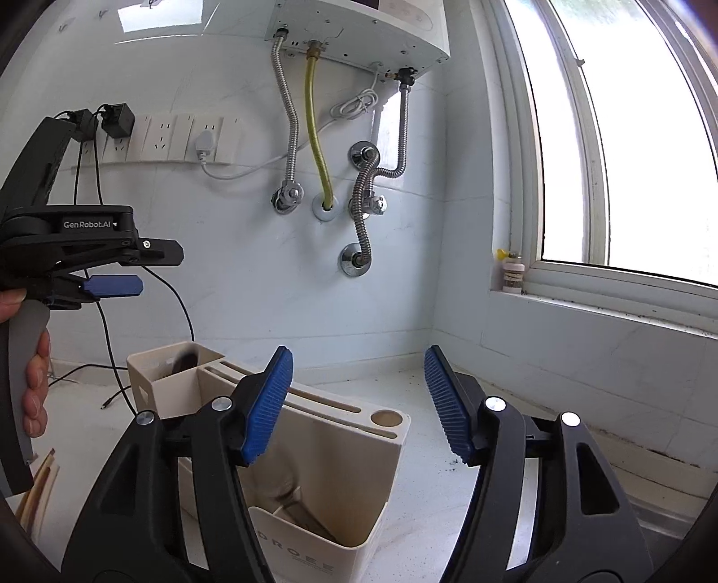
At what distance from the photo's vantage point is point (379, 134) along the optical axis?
1.655ft

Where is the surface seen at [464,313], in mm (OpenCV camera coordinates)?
(226, 62, 547)

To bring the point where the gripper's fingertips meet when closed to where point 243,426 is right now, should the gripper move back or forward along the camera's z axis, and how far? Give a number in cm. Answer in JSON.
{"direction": "back", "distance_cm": 5.9}

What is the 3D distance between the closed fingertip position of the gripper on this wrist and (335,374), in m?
0.426

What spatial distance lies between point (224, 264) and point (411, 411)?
0.401 meters

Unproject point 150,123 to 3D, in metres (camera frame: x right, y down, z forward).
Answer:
(-0.352, -0.274, 0.309)

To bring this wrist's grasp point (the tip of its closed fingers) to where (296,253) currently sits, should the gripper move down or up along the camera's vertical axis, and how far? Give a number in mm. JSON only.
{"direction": "up", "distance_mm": 89}

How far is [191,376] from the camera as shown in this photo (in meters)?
0.168

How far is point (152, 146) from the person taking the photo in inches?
12.67

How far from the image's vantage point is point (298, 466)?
0.144 m

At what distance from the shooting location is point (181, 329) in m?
0.398

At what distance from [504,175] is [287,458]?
0.591 metres

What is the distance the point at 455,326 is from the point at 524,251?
21.8cm

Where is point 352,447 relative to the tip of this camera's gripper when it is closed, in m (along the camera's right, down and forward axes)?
(-0.004, 0.052, 0.000)

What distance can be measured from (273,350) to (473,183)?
521mm

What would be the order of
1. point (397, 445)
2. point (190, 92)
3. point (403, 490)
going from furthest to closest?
1. point (190, 92)
2. point (403, 490)
3. point (397, 445)

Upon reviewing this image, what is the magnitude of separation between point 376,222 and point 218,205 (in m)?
0.298

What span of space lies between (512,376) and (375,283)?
324 millimetres

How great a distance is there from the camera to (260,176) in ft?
1.386

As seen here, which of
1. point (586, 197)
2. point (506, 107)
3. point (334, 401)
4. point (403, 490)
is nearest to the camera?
point (334, 401)

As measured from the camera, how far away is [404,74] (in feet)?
1.445

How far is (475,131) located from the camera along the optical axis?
0.498 metres

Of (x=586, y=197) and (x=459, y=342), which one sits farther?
(x=459, y=342)

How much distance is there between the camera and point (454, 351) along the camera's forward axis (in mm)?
565

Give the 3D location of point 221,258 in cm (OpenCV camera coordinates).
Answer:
(-22.5, -4.1, 41.7)

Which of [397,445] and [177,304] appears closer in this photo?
[397,445]

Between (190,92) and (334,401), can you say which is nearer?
(334,401)
